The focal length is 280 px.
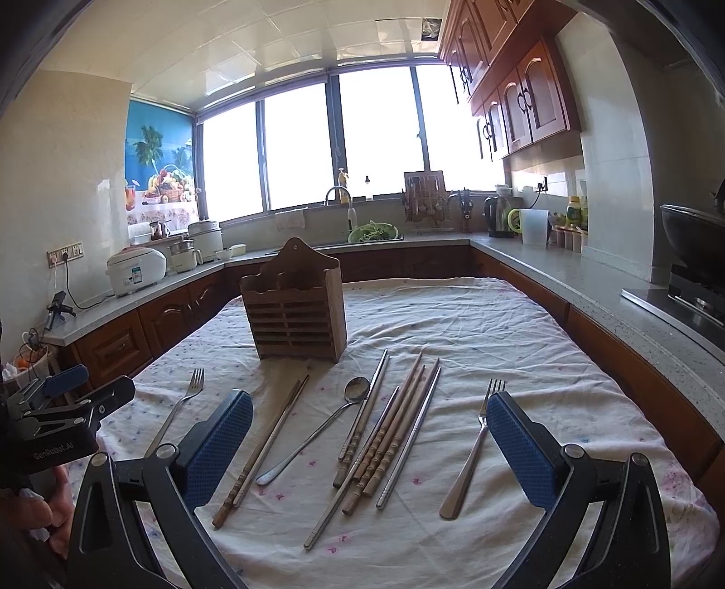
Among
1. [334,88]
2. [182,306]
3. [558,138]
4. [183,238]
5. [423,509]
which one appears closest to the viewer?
[423,509]

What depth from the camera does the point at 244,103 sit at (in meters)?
1.787

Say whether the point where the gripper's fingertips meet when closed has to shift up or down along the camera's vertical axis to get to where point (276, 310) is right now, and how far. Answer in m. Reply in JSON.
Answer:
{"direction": "up", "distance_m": 0.038}

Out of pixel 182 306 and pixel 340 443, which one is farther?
pixel 182 306

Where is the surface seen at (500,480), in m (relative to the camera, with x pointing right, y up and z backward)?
(0.111, -0.142, -0.183)

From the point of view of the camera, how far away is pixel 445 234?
5.312 feet

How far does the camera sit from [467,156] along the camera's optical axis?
1.824m

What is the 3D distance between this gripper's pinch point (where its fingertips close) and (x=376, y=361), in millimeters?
281

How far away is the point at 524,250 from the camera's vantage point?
90.4 centimetres

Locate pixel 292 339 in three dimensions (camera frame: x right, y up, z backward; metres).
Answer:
(-0.118, -0.044, -0.418)

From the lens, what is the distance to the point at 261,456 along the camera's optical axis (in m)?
0.240

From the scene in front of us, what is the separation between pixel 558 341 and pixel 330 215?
1.799m

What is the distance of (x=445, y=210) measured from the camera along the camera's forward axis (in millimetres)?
1659

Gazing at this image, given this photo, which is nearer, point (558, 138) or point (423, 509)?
point (423, 509)

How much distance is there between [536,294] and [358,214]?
4.879 feet

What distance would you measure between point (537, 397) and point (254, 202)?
8.013 ft

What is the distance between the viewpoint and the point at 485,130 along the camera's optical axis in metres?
1.413

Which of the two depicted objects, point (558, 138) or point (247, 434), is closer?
point (247, 434)

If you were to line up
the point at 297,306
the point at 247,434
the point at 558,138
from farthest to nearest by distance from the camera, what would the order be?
the point at 558,138, the point at 297,306, the point at 247,434

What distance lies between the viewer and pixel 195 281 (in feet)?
4.213

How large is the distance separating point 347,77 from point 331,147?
0.687 metres

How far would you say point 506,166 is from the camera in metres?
1.782

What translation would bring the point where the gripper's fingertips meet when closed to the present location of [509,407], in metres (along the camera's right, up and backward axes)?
(0.051, 0.001, 0.040)

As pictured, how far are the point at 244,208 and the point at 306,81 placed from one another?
125.3cm

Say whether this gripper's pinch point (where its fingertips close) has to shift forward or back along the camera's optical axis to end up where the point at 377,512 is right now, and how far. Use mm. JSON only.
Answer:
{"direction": "forward", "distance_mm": 47}

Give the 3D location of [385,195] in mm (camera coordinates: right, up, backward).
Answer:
(127, 867, -1983)

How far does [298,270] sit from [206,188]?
2.447 meters
